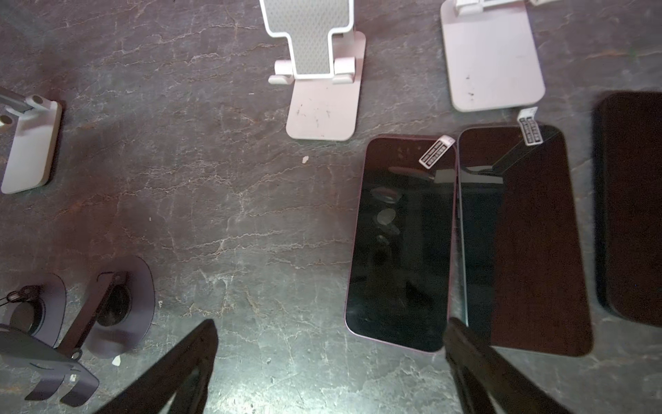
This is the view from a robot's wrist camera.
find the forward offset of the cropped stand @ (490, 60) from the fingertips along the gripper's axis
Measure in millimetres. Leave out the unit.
163
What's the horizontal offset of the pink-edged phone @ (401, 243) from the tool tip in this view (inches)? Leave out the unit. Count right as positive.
2.2
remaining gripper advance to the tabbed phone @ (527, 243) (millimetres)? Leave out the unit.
69
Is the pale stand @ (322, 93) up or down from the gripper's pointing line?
up
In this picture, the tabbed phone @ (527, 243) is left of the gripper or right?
right
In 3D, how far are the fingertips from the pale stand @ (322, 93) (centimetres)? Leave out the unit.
19.6
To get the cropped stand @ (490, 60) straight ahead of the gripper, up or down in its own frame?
up
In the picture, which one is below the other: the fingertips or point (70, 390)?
point (70, 390)
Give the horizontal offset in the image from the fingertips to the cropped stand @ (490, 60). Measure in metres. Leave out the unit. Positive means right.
0.136
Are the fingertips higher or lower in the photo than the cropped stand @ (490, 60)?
lower
